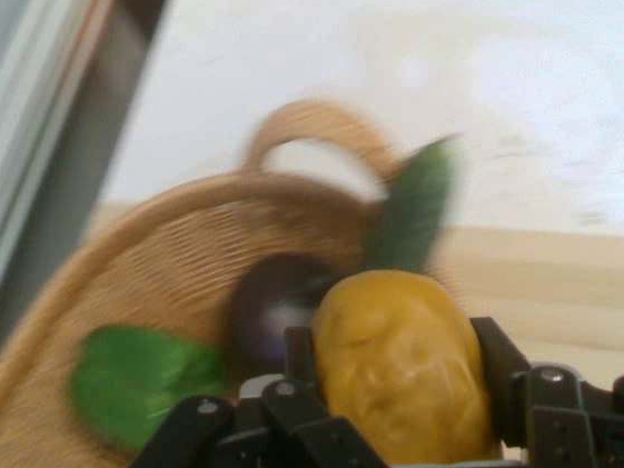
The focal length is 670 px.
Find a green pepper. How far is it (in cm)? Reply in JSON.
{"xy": [136, 379], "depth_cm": 37.6}
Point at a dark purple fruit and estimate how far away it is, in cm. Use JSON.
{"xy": [274, 302], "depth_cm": 36.2}
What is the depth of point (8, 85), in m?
0.55
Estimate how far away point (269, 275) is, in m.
0.37
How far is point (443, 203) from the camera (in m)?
0.30
